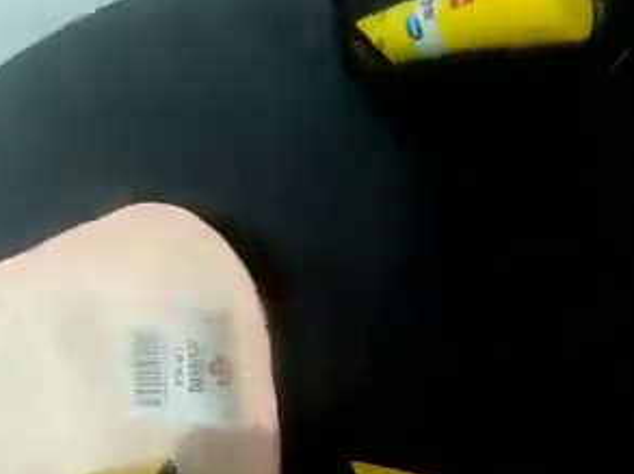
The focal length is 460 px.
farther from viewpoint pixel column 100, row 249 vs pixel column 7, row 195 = Pixel column 7, row 195
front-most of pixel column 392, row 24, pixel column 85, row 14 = Pixel column 392, row 24
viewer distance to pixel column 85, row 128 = 9.9 inches
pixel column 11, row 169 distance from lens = 9.8 inches
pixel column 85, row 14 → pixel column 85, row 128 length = 10.0 inches
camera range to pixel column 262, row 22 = 10.7 inches
